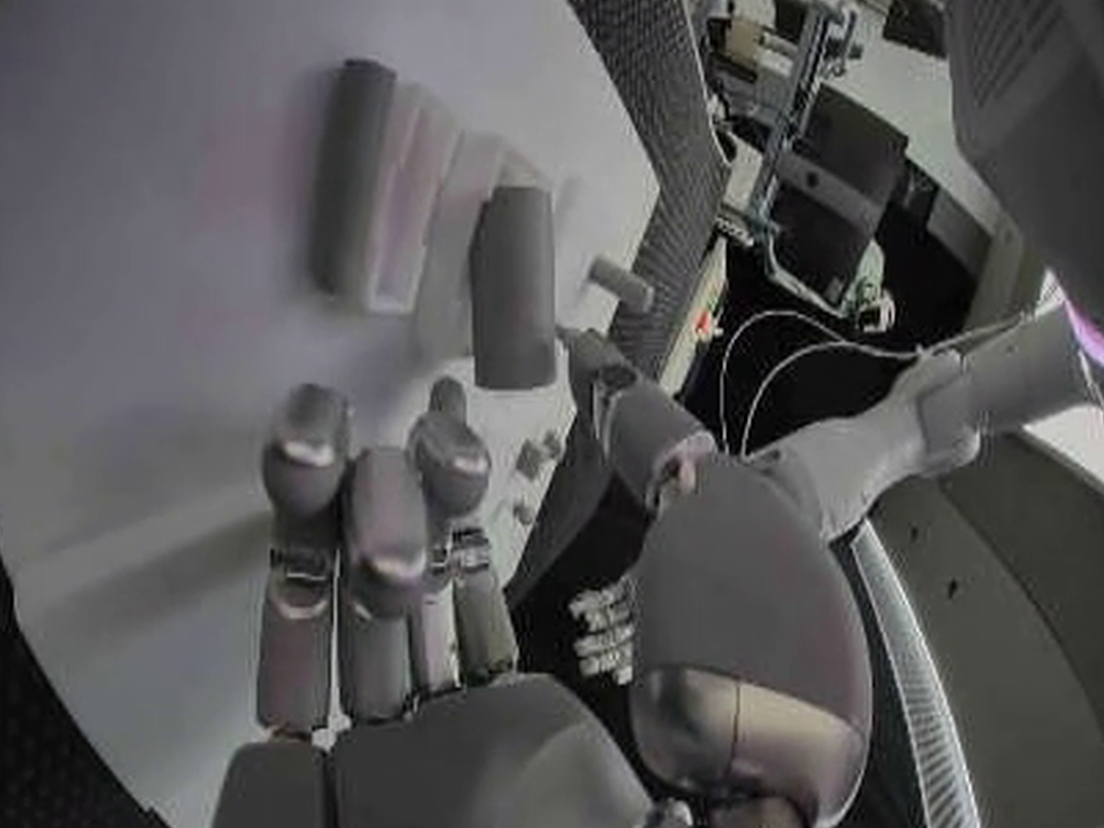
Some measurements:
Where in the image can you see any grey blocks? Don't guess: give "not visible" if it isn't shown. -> 514,277
